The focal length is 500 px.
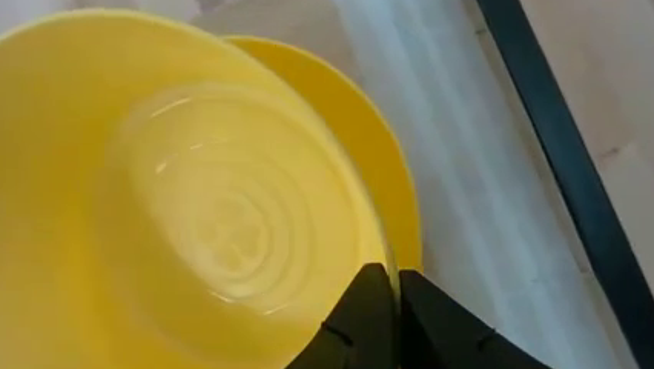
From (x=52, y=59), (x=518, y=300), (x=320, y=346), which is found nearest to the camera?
(x=320, y=346)

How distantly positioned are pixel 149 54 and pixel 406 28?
98 millimetres

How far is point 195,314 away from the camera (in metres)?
0.15

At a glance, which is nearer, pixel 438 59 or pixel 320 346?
pixel 320 346

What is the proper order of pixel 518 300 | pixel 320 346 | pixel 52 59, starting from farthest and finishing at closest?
pixel 518 300 → pixel 52 59 → pixel 320 346

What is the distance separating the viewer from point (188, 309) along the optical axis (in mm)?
154

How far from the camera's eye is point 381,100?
0.18 meters

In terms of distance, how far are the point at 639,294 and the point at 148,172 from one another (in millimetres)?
144

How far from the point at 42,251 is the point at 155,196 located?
0.115 ft

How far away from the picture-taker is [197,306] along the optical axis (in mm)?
154

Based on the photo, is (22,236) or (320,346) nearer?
(320,346)

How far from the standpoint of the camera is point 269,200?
0.15 meters

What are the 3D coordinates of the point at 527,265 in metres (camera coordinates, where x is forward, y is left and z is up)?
(0.169, -0.070, -0.028)

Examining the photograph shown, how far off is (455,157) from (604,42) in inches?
7.72

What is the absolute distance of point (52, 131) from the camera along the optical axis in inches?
5.44

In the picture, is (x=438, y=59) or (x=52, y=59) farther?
(x=438, y=59)

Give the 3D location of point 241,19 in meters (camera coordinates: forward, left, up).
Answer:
(0.202, 0.034, 0.065)

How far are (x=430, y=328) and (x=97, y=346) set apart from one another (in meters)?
0.11

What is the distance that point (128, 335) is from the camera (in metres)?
0.15

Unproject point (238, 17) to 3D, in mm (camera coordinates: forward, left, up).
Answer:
(202, 35, 66)

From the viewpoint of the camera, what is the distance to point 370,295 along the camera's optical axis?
0.285 ft

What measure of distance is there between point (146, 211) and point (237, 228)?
0.092 ft

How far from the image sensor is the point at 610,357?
15.9 cm
